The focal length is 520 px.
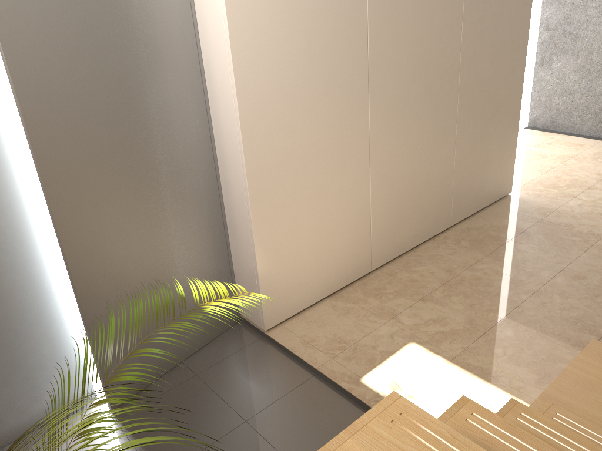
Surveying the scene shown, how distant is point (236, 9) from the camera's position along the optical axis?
2025 mm

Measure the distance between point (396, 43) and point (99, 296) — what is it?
1.88 metres

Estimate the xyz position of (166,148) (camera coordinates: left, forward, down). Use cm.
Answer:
(57, 219, -32)

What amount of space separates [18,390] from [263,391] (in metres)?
1.00

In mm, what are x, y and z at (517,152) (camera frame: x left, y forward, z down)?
(-2026, 4876, -684)

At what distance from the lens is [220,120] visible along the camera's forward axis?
2294 millimetres

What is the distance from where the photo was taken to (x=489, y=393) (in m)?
2.17

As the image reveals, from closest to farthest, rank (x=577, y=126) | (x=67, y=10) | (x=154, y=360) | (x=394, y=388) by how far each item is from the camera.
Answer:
(x=67, y=10) → (x=394, y=388) → (x=154, y=360) → (x=577, y=126)

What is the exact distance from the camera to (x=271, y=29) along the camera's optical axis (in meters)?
2.16

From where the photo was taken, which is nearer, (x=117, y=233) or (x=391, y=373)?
(x=117, y=233)

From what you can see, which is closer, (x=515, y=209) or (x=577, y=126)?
(x=515, y=209)

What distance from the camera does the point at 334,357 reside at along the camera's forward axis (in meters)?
2.44

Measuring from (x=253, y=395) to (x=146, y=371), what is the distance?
50 centimetres

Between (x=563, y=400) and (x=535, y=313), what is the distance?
0.82m

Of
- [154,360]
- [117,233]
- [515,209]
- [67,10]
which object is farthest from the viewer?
[515,209]

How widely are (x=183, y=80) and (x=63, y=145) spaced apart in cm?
58

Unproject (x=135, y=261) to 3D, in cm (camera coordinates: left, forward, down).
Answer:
(70, 220, 15)

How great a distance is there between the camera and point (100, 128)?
1942 millimetres

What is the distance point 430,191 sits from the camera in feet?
10.7

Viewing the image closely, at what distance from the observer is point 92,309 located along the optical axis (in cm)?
208

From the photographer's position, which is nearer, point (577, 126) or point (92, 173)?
point (92, 173)

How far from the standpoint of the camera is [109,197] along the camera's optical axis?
2033mm

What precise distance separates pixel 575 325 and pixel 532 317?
0.63ft
